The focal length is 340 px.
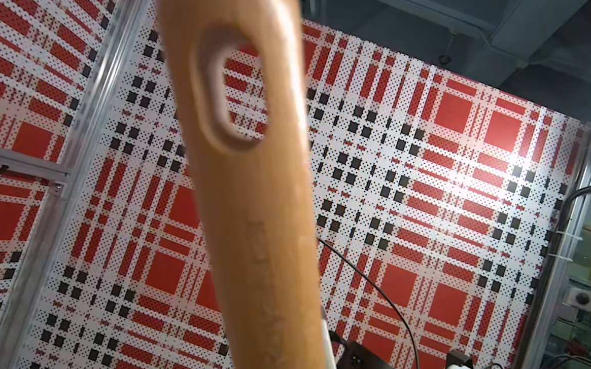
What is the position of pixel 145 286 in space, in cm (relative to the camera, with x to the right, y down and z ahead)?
(-31.5, 20.7, 75.0)

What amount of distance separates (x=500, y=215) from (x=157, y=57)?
0.813 metres

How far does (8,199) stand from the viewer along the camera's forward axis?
0.691 meters

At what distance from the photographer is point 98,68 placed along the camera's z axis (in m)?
0.798

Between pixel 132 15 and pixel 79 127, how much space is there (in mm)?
252

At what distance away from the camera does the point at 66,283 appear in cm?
77.0

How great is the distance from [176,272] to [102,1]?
0.529 m

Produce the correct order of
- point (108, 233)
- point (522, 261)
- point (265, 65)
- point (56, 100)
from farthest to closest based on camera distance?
1. point (108, 233)
2. point (56, 100)
3. point (522, 261)
4. point (265, 65)

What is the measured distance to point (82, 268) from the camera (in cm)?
77.1

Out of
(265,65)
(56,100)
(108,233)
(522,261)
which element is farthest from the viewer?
(108,233)

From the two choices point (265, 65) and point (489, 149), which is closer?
point (265, 65)

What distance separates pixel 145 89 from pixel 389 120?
0.537 meters

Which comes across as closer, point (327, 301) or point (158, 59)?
point (327, 301)

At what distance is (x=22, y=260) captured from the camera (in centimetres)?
75.0

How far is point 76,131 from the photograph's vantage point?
78.5 centimetres

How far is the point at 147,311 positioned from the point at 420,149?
0.670 m

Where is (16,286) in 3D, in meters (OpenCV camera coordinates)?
(-0.565, 0.202, 0.749)

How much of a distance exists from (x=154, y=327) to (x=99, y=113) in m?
0.443

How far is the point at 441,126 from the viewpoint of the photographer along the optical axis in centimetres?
73.2

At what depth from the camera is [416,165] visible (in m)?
0.725

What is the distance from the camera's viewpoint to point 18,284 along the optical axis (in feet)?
2.462

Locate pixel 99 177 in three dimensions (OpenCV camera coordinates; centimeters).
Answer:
(-41.7, -0.8, 79.7)

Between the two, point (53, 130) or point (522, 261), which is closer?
point (522, 261)
